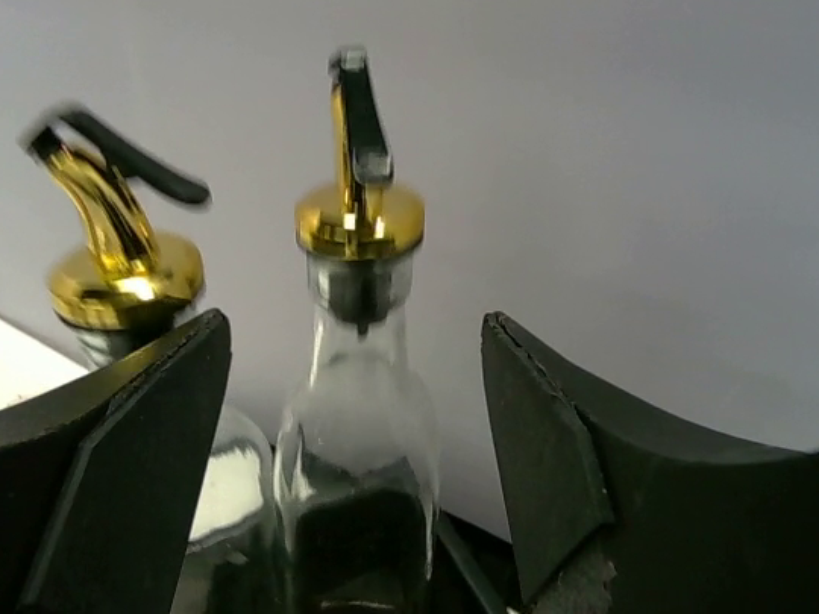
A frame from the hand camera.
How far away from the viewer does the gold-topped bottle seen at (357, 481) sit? The depth is 19.6 cm.
